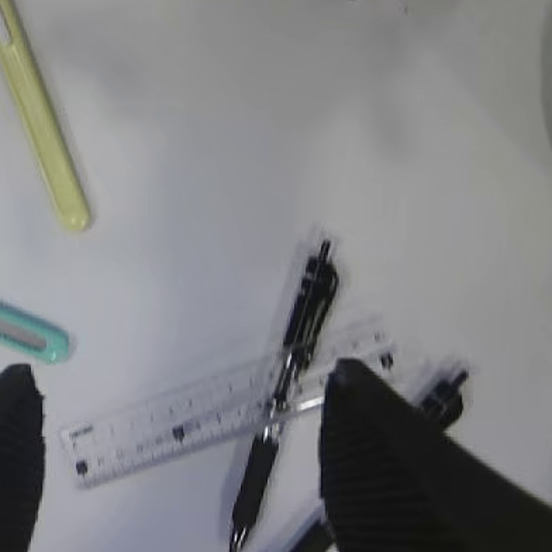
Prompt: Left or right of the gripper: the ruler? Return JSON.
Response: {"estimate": "right"}

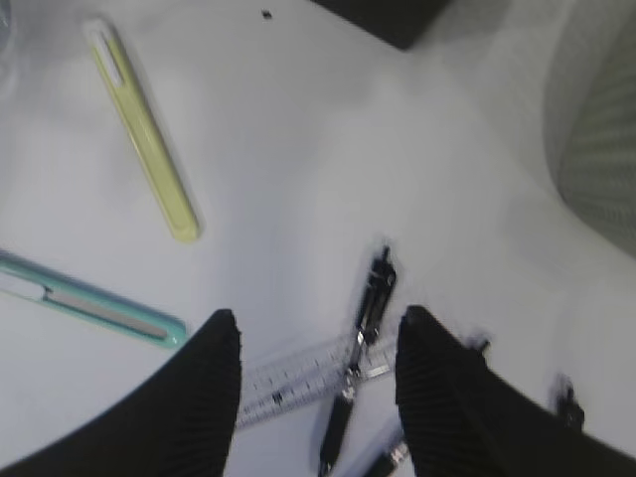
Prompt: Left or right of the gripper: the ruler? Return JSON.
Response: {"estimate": "left"}

